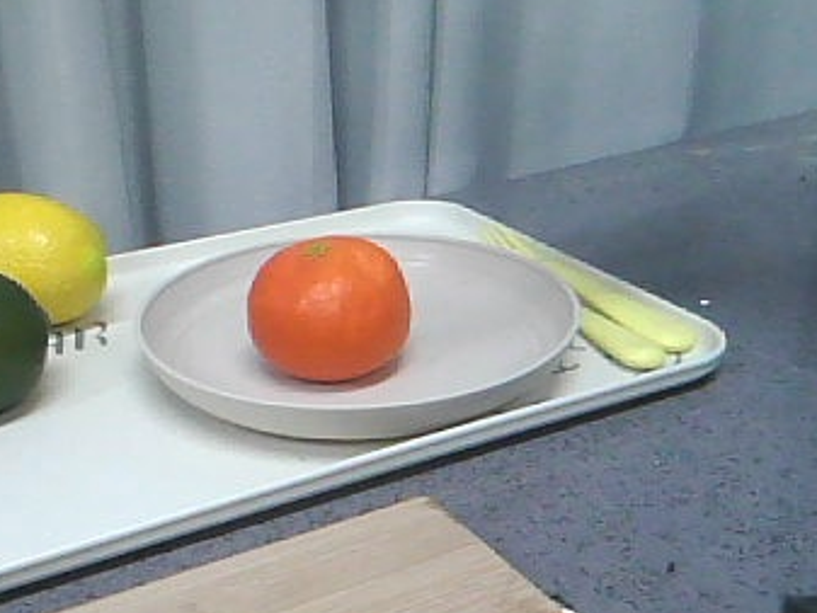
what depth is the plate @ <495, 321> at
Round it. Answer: About 57cm
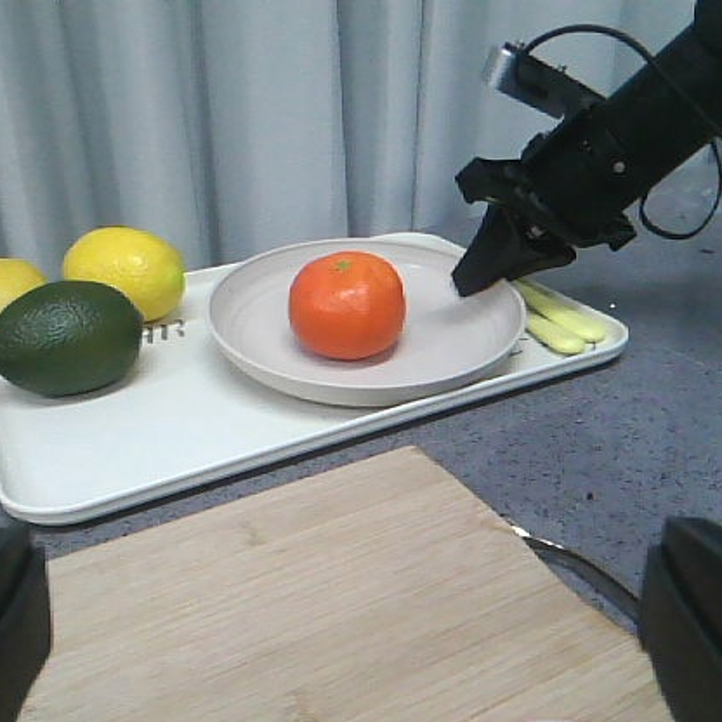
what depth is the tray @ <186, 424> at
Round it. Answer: About 45cm
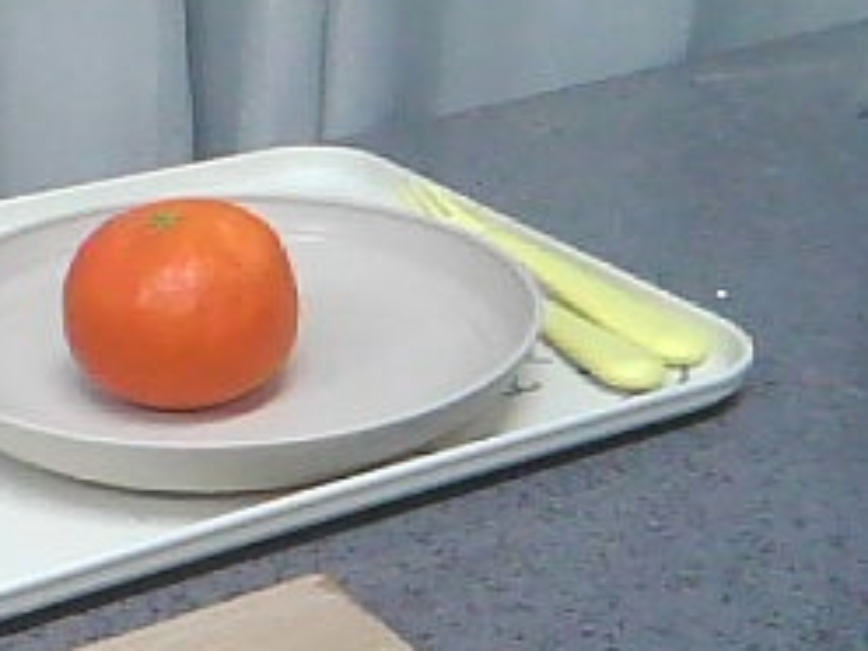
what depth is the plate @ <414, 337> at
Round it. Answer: About 56cm
